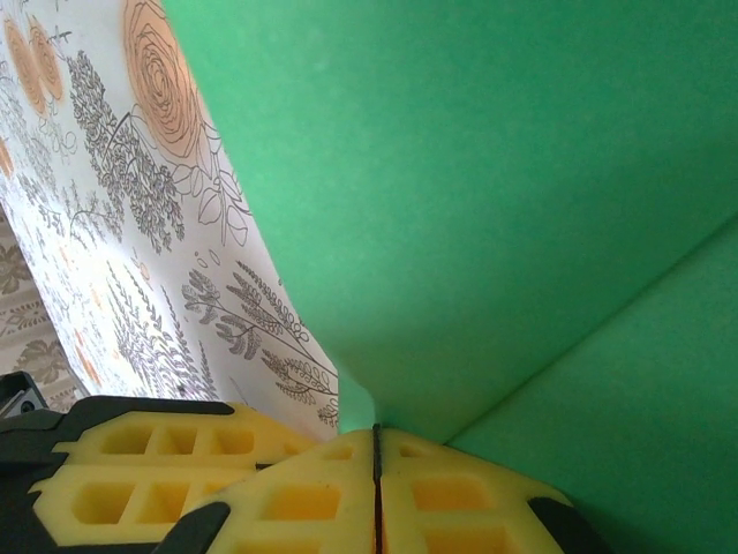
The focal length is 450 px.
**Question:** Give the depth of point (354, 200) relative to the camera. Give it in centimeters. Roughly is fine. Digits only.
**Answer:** 7

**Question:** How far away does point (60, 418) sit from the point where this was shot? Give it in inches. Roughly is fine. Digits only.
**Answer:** 4

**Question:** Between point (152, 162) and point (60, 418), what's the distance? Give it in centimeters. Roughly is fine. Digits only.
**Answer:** 7

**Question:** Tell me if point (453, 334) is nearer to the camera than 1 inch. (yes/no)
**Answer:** no

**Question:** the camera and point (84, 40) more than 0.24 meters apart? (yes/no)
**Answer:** no

